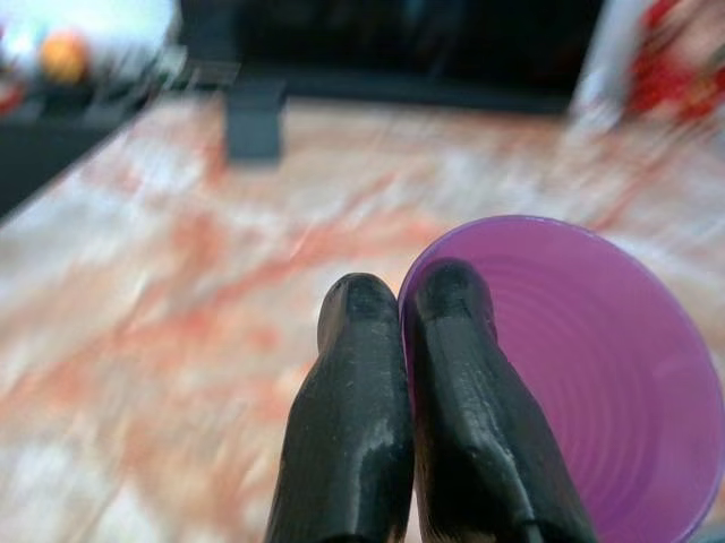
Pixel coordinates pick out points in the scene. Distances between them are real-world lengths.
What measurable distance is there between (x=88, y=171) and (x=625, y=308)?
0.562 meters

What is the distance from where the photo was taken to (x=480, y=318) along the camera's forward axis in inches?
3.09

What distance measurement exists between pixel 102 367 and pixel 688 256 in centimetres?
50.0

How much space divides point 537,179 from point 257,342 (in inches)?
16.17

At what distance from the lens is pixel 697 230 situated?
476mm

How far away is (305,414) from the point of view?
6.3 cm

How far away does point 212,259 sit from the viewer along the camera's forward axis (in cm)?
39.2

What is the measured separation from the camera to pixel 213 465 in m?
0.242

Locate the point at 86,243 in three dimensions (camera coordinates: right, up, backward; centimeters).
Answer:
(-24.0, 2.8, -40.0)

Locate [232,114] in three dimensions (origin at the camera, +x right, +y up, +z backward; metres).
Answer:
(-0.144, 0.179, -0.507)

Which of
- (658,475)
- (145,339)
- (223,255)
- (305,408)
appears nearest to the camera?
(305,408)

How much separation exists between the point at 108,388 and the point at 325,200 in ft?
0.928

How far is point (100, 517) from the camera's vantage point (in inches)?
8.57

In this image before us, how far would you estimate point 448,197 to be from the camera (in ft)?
1.689

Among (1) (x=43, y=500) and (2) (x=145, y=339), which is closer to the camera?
(1) (x=43, y=500)

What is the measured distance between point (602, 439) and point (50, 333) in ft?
1.102

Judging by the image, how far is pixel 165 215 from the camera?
1.465ft

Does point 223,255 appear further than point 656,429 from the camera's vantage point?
Yes

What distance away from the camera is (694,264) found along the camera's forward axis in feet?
1.384

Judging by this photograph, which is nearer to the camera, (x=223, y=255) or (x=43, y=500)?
(x=43, y=500)

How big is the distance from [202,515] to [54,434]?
99 millimetres

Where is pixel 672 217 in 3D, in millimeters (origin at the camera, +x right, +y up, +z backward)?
(339, 64, -498)

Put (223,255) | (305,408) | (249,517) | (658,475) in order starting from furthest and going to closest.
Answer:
(223,255), (249,517), (658,475), (305,408)
